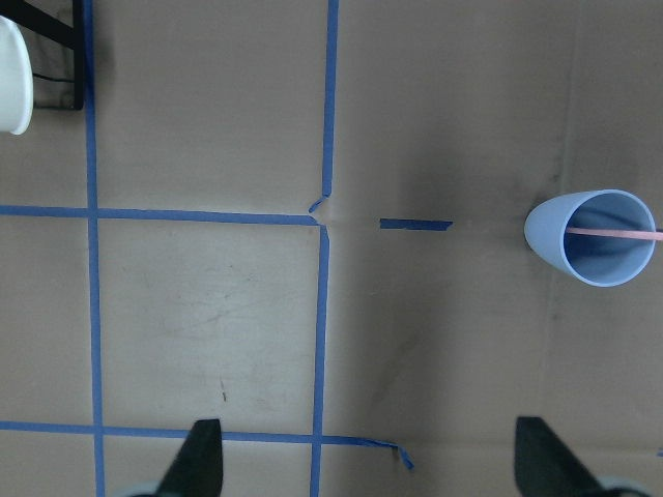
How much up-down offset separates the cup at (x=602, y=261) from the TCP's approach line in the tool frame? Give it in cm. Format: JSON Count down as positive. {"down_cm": -1.8}
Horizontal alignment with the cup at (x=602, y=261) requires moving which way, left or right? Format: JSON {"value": "right"}
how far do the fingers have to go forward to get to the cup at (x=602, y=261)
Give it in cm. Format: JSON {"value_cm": 27.8}
